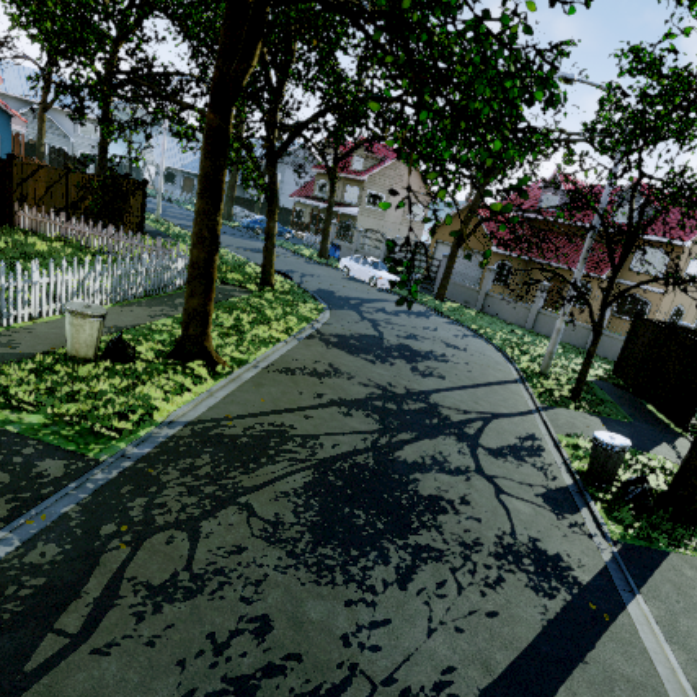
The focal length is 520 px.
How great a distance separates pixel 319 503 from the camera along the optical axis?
6.84 m

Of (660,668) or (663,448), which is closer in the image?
(660,668)

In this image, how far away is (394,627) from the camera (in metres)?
4.86

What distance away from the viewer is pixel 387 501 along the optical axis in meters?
7.22

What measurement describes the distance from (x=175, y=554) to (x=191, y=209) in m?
54.8

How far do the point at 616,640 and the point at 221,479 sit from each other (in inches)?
204

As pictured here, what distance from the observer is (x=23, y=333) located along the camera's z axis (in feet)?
34.4

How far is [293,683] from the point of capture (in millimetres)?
4065

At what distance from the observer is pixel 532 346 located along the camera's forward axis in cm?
2241

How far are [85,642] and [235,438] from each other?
423 cm

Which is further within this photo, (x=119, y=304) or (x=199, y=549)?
(x=119, y=304)

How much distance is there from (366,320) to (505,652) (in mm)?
15817

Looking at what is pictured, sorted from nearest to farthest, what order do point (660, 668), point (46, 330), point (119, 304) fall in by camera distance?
1. point (660, 668)
2. point (46, 330)
3. point (119, 304)

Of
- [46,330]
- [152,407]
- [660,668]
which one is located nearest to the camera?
[660,668]

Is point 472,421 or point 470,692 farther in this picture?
point 472,421

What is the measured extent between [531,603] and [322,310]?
15153 mm

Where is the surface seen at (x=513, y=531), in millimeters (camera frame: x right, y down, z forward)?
(2383, 2651, 7109)

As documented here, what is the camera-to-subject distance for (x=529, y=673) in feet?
15.0

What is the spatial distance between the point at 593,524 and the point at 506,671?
407 cm

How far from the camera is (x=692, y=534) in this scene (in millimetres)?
7957

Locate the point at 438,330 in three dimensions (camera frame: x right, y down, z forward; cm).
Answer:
(376, -63, 2151)

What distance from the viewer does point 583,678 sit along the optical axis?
4.64 meters

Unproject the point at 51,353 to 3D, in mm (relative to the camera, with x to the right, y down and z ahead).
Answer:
(-5145, 160, 9610)
